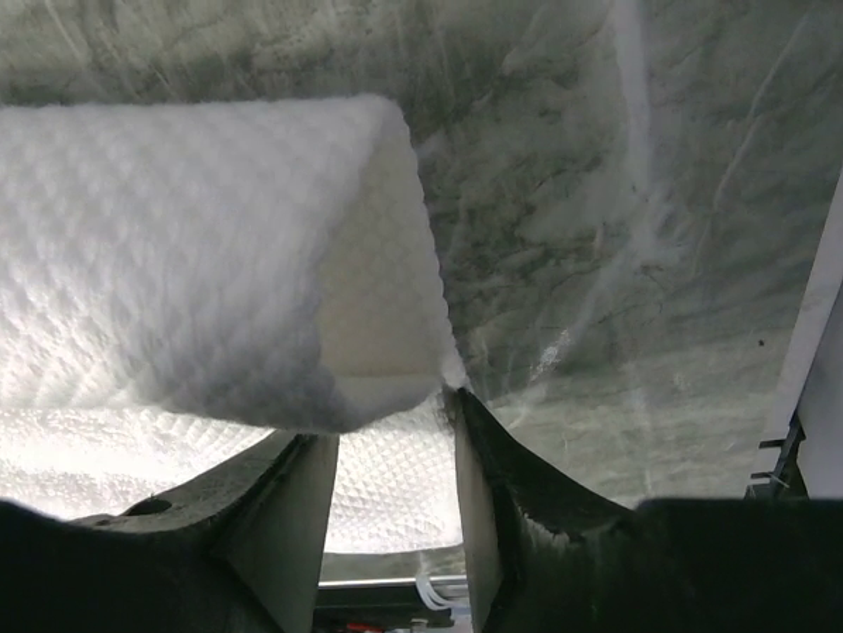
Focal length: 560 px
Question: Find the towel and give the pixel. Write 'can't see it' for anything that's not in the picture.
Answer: (234, 254)

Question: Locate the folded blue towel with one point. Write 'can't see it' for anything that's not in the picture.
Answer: can't see it

